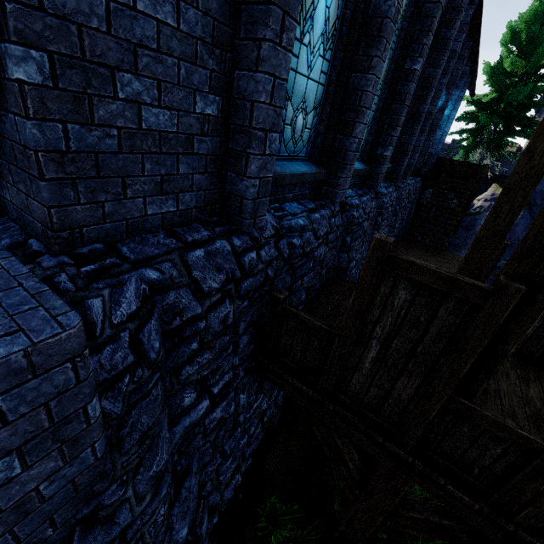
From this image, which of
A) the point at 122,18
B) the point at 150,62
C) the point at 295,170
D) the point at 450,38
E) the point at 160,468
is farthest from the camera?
the point at 450,38

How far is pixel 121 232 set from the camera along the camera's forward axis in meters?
2.49

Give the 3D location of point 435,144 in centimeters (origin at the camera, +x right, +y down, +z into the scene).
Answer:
(939, -730, 1562)

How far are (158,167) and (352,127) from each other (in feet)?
12.9

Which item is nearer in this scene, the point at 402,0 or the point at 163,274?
the point at 163,274

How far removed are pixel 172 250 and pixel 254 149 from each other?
137cm

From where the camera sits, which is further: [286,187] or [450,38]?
[450,38]

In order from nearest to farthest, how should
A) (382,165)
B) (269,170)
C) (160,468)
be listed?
1. (160,468)
2. (269,170)
3. (382,165)

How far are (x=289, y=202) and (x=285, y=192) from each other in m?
0.30

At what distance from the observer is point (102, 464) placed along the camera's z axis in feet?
6.11

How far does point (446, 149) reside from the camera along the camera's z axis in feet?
140

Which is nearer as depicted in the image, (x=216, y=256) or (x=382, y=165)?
(x=216, y=256)

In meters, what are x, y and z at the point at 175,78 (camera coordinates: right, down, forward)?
(-0.83, -1.66, 2.33)

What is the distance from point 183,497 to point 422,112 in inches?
458

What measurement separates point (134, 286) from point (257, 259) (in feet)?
5.64

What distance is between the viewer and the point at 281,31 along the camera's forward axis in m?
2.53

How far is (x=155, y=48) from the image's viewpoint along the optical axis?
2107 millimetres

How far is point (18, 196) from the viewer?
7.28 ft

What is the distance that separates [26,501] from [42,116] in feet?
7.42

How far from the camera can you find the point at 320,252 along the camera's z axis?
17.2 ft

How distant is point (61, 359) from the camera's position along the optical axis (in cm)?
132

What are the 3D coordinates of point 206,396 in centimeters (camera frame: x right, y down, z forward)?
(-77, 147, 320)

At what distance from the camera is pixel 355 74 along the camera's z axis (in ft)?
15.5
